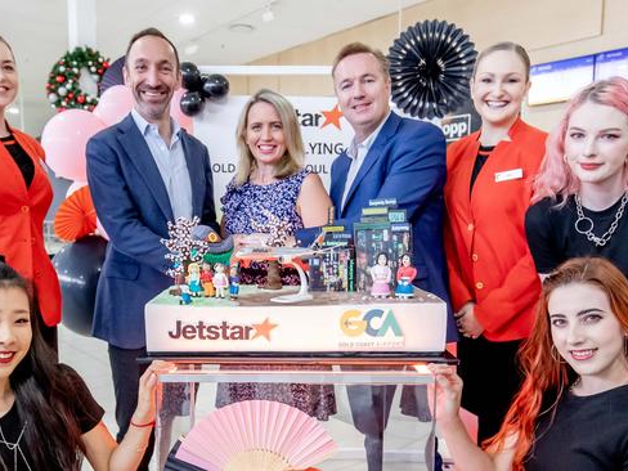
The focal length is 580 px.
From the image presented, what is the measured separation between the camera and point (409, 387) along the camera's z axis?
129cm

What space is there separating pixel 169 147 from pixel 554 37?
14.6 feet

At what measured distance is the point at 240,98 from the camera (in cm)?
344

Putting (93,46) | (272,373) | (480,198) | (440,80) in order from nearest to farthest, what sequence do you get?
(272,373), (480,198), (440,80), (93,46)

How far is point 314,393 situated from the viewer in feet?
4.42

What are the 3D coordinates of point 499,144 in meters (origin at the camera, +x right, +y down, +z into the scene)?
(0.63, -0.31, 1.97)

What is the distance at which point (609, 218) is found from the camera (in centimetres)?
161

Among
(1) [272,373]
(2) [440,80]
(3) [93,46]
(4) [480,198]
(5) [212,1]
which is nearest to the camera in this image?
(1) [272,373]

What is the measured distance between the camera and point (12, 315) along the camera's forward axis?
1.38 metres

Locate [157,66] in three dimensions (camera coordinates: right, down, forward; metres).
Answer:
(-0.56, -0.61, 2.04)

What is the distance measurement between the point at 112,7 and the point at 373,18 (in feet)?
10.3

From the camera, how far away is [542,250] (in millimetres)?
1706

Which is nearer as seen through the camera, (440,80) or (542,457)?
(542,457)

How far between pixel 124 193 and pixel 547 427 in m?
1.45

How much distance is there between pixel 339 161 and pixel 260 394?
1086 mm

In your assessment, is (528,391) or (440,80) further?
(440,80)

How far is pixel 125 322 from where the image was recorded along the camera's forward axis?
6.55 feet

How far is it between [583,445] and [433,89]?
157cm

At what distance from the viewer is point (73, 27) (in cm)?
464

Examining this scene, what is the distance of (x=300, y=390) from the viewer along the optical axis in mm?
1328

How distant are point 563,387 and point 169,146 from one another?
4.99 ft

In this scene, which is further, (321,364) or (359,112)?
(359,112)

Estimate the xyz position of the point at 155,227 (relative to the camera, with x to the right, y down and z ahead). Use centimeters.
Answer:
(-56, -3, 199)
